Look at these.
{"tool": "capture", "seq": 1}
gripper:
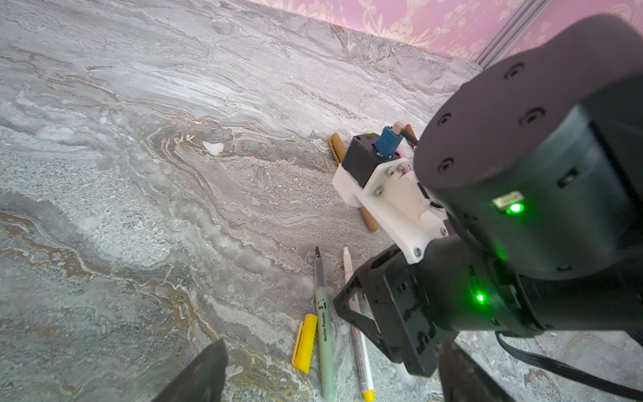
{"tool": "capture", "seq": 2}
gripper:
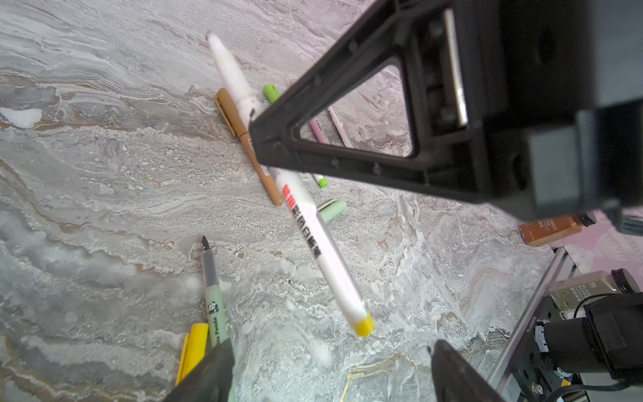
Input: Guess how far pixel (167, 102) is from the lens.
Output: 27.1 centimeters.
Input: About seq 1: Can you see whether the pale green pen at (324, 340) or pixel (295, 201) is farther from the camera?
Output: Pixel (295, 201).
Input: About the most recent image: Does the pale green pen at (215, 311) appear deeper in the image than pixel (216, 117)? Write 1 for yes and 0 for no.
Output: 0
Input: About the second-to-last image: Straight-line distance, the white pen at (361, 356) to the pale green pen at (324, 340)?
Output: 4.1 centimeters.
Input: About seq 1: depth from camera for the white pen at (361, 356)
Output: 23.9 centimeters.
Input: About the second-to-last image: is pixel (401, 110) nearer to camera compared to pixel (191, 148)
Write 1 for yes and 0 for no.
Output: 0
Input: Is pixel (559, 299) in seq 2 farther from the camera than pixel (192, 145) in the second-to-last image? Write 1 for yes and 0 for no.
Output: 1
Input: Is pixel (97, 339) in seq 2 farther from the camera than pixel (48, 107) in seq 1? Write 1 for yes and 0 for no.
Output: 0
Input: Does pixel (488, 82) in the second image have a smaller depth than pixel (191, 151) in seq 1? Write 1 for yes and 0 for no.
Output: 1
